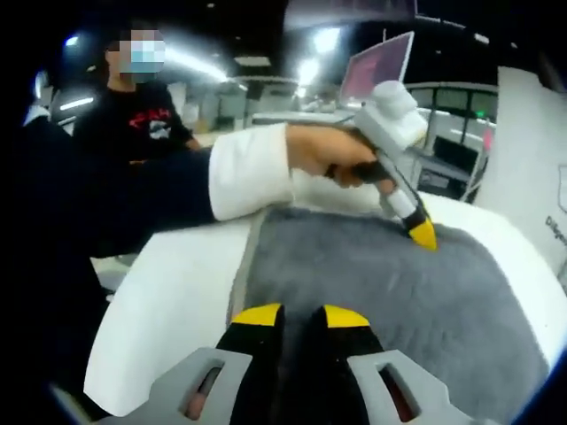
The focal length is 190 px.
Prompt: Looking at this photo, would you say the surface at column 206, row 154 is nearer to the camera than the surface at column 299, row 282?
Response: No

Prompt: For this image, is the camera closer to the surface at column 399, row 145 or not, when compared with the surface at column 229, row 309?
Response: No

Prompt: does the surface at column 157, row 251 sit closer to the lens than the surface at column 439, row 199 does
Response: Yes

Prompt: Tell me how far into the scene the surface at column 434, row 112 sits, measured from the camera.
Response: About 253.7cm

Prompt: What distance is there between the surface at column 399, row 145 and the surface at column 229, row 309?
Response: About 21.7cm

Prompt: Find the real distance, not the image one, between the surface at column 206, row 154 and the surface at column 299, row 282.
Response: About 16.5cm

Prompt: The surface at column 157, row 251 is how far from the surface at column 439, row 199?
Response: About 61.8cm

